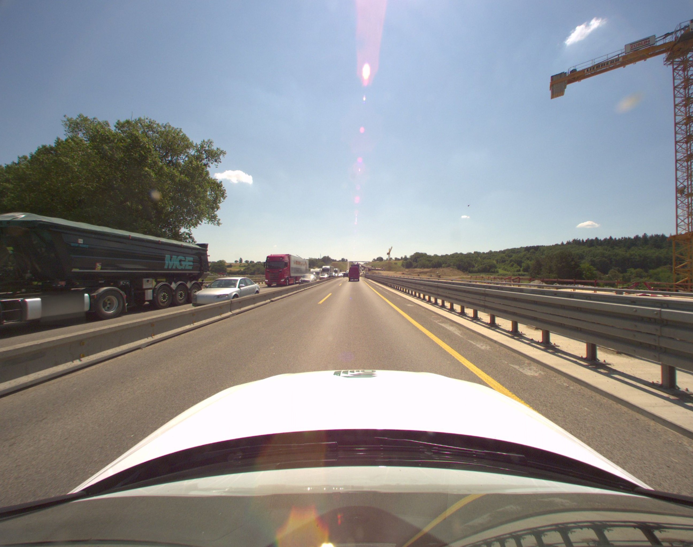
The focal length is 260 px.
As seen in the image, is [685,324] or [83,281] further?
[83,281]

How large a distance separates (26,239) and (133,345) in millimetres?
6421

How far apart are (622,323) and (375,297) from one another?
13456 millimetres

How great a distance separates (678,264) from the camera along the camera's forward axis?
34.7m

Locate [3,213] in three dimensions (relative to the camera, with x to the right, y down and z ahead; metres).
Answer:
(-8.62, -1.42, 6.43)

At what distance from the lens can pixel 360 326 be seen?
7.57 metres

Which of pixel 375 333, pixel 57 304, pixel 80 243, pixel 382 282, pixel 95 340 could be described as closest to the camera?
pixel 95 340

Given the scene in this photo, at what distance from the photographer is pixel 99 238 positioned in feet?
29.2

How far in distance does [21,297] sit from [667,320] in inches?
534

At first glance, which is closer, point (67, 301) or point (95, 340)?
point (95, 340)

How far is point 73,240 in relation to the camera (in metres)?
8.16

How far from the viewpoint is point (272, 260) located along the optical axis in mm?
31498

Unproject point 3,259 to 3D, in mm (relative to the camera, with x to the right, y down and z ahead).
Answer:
(-8624, -304, 6430)

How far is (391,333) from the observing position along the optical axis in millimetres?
6650

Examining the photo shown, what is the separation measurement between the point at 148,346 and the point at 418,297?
12.6 m

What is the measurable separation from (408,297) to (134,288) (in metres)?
13.3

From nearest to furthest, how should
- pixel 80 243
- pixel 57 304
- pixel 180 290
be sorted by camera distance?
pixel 57 304 < pixel 80 243 < pixel 180 290

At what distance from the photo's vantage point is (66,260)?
325 inches

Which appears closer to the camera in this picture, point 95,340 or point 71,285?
point 95,340

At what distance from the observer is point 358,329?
7.03 metres

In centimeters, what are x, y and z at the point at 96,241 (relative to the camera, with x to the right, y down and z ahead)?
(-865, -104, 878)

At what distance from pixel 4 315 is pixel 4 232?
6.69 feet

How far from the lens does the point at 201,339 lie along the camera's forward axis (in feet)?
20.3
